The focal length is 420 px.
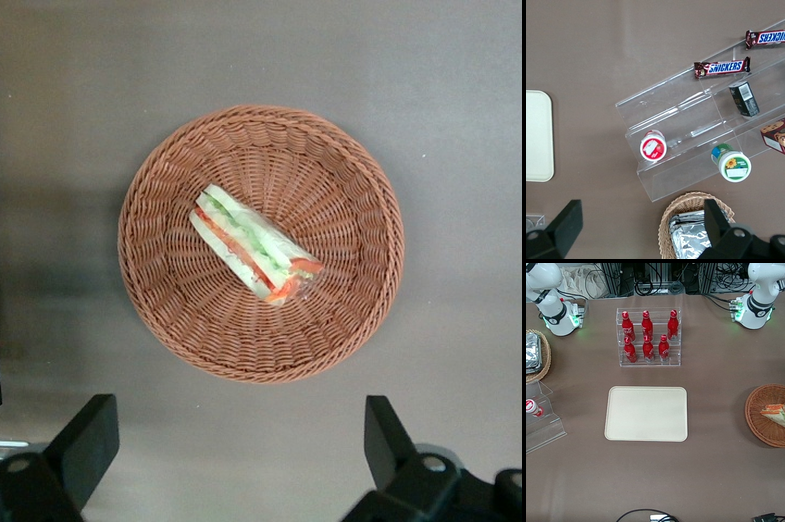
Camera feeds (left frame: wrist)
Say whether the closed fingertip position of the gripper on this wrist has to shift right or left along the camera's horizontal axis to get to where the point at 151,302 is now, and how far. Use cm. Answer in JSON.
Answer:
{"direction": "left", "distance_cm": 11.3}

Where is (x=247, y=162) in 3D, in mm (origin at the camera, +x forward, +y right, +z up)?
(449, -14, 104)

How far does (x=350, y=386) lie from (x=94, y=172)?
39.8cm

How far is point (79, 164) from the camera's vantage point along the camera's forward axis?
1.558ft

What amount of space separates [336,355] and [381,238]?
0.135 meters

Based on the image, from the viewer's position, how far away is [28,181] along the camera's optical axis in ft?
1.586

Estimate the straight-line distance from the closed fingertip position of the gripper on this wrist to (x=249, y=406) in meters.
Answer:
0.406

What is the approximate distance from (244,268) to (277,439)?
0.961ft

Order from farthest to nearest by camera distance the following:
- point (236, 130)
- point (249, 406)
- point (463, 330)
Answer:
point (249, 406) > point (463, 330) > point (236, 130)

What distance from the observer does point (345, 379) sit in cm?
52.6

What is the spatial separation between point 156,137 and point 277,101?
0.444 ft

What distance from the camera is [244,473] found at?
0.577 m

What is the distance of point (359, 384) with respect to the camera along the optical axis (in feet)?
1.727

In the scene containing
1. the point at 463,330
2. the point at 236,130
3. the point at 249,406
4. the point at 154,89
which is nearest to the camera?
the point at 236,130

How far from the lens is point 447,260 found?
47.5cm

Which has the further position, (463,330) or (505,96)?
(463,330)

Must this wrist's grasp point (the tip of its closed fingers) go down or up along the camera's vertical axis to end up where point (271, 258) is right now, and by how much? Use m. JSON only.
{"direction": "up", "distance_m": 0.057}

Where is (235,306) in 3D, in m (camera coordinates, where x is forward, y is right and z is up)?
(0.494, -0.030, -0.053)

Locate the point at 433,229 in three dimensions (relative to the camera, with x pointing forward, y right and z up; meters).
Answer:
(0.466, 0.194, 0.036)

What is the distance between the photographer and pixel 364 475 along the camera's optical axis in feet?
1.852

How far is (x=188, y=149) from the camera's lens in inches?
16.66

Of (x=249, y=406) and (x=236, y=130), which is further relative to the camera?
(x=249, y=406)

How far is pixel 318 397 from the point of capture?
0.536 m

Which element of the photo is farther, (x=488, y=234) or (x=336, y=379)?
(x=336, y=379)

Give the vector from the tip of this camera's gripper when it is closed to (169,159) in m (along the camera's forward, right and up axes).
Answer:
(0.257, -0.084, 0.155)

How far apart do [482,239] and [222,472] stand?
1.484ft

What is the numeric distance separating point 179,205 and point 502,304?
15.38 inches
